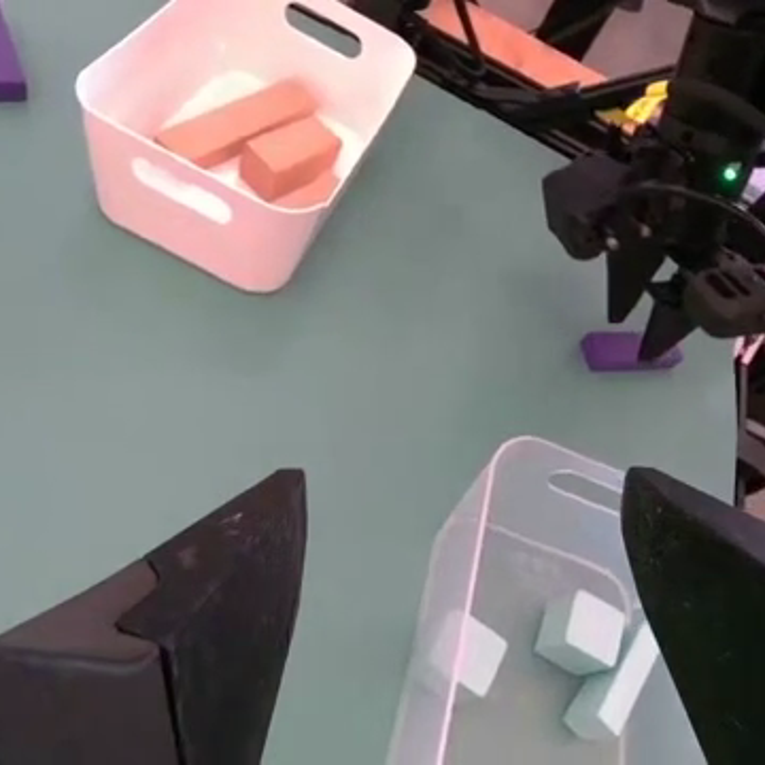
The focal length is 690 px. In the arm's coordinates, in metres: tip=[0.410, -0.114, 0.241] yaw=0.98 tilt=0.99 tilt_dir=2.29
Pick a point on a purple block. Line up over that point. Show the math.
Purple block: at (610, 349)
Going straight down, the gripper lands at: (221, 726)
Offset right in the picture ~ 0.225 m
Offset up in the picture ~ 0.243 m
Picture right, in the arm's axes = (cos(yaw), sin(yaw)) = (cos(0.98), sin(0.98)) = (0.557, 0.830)
Picture up, in the arm's axes = (-sin(yaw), cos(yaw)) = (-0.830, 0.557)
Move = offset right * picture right + offset up * picture up = 0.225 * (0.557, 0.830) + 0.243 * (-0.830, 0.557) = (-0.076, 0.322) m
Target = tip + move = (0.410, -0.114) + (-0.076, 0.322) = (0.334, 0.208) m
Length of the move = sqrt((-0.076)**2 + 0.322**2) = 0.331 m
Lined up before moving (within 0.02 m)? 0.331 >= 0.02, so no
